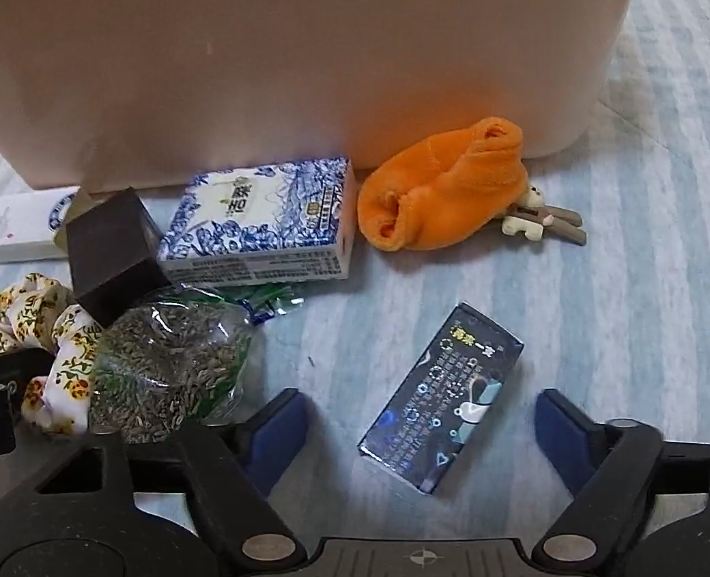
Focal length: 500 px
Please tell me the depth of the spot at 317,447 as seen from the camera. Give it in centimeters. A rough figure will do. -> Somewhere near 15 centimeters.
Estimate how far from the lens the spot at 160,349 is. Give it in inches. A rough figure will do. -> The spot at 160,349 sits about 6 inches away.
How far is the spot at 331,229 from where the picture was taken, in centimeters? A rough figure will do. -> Roughly 15 centimeters from the viewpoint.
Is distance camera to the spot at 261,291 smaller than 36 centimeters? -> yes
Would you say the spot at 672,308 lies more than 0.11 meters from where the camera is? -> yes
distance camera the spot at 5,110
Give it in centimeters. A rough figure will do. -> The camera is 16 centimeters from the spot at 5,110.
